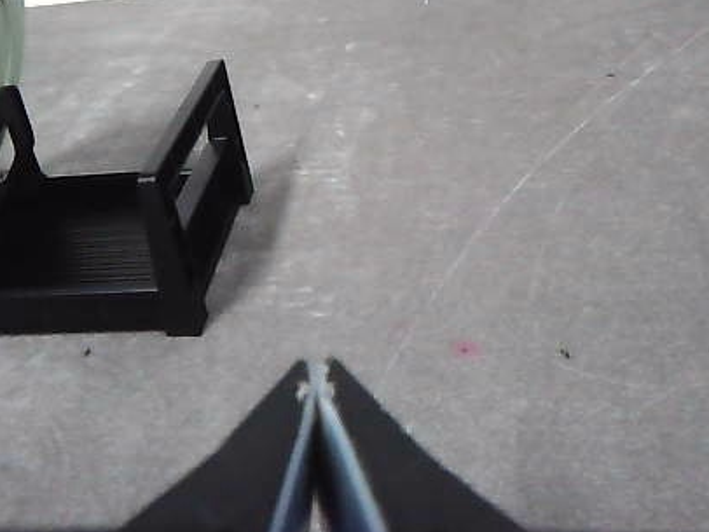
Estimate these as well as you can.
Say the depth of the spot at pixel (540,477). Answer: The spot at pixel (540,477) appears at a camera distance of 26.3 centimetres.
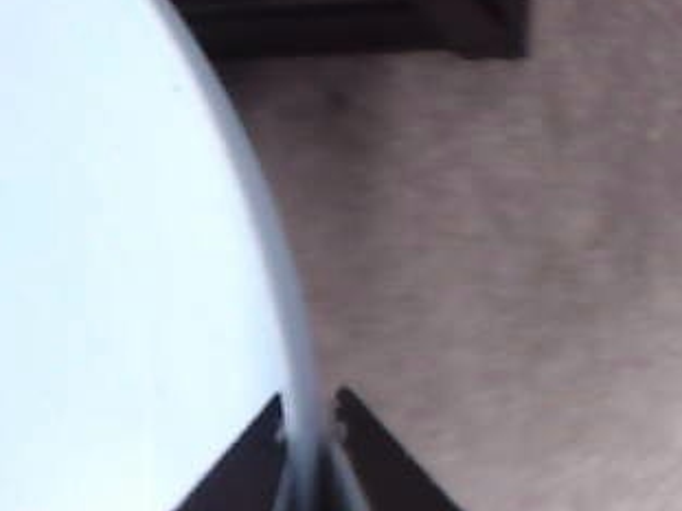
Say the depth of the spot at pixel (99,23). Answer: The spot at pixel (99,23) appears at a camera distance of 14.5 centimetres.
